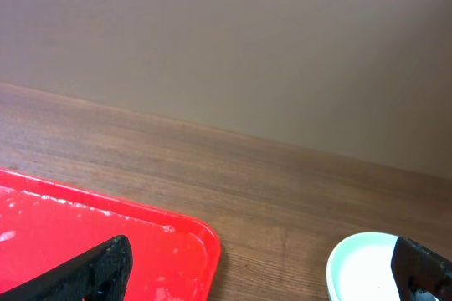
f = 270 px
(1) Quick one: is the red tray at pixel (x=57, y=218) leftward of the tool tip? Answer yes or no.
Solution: yes
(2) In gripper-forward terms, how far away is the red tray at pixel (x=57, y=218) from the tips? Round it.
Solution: Roughly 7 inches.
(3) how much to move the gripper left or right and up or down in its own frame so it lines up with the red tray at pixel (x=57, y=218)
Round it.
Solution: 9 inches left, 5 inches down.
